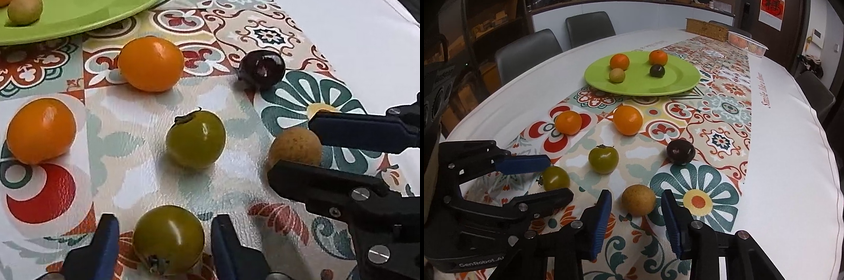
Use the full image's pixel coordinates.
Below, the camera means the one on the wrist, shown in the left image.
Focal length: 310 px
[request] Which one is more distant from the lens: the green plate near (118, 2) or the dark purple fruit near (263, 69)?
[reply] The green plate is more distant.
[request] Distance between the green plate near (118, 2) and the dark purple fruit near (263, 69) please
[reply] roughly 132 millimetres
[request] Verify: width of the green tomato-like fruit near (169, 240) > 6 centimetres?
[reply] nope
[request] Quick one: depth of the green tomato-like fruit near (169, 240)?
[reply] 108 millimetres from the camera.
